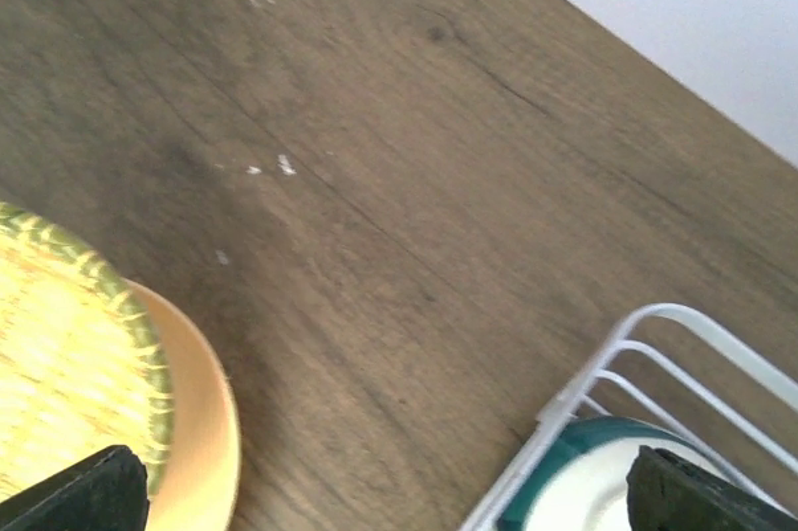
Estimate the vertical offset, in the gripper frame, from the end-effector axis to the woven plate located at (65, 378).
down by 5.4cm

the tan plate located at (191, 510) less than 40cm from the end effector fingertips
yes

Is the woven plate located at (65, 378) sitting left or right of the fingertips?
left

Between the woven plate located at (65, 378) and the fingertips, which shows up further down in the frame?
the fingertips

